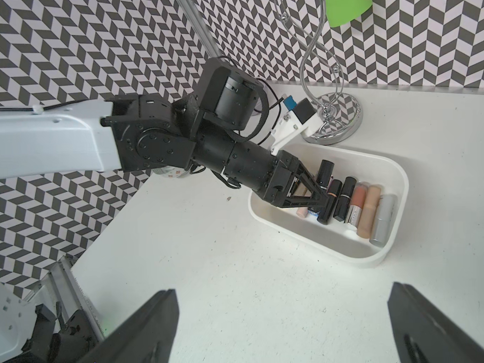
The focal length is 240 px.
Q1. Ignoring left-right and up-down, how far ahead of the fingers along the gripper's axis is the white storage box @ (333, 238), in centimetres? Leave out the unit.
A1. 23.5

Q2. Align with the white storage box: left or right?
A2. right

